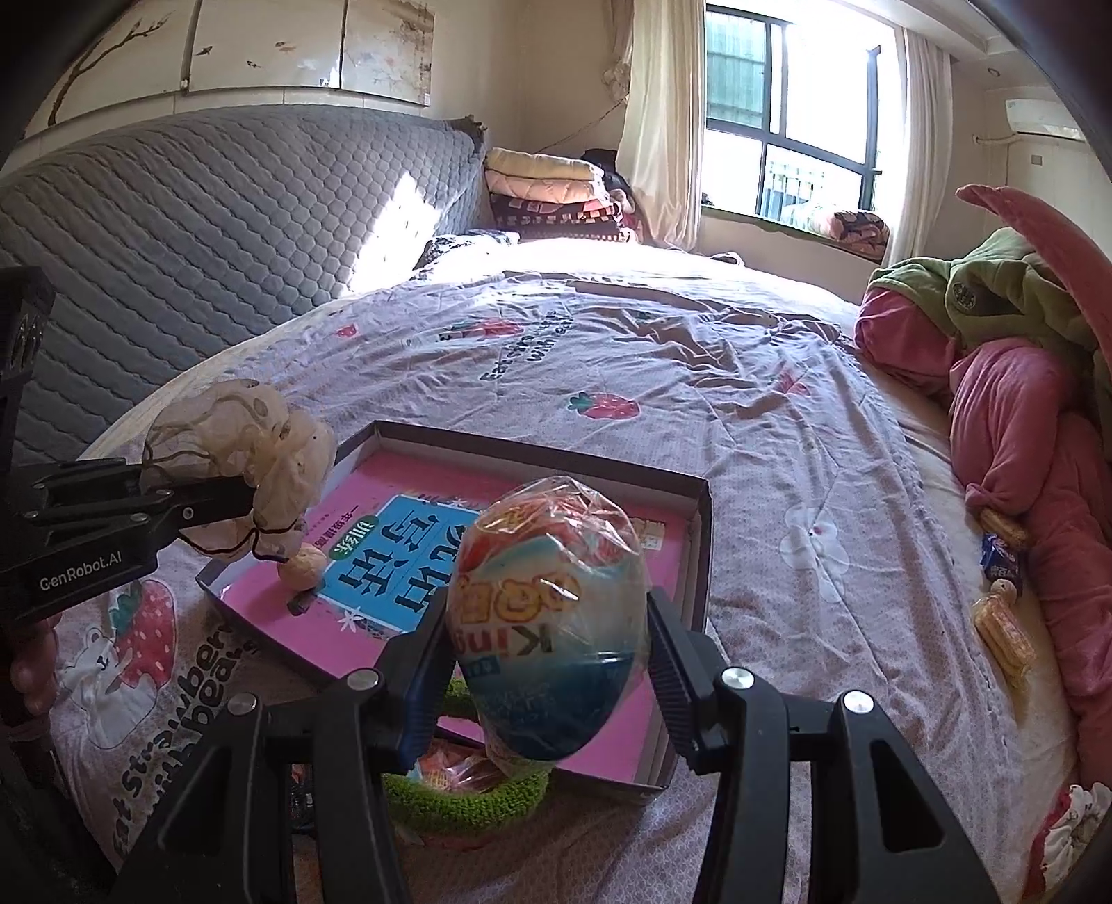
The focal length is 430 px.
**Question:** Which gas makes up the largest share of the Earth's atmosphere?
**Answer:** Nitrogen makes up the largest share of the Earth's atmosphere.

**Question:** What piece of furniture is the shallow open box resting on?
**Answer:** The shallow open box is resting on the bed.

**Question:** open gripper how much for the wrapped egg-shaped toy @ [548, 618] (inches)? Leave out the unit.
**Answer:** 1.9

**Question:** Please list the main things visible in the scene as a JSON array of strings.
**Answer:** ["bed", "patterned bed sheet", "quilted grey headboard", "shallow open box", "egg-shaped item in clear wrapping", "black grippers", "folded bedding", "window", "curtains", "air conditioner", "pink and green clothing", "wall panels"]

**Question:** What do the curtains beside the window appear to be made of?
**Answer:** Woven fabric

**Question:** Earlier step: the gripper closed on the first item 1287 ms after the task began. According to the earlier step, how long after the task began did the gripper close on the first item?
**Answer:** 1287 ms

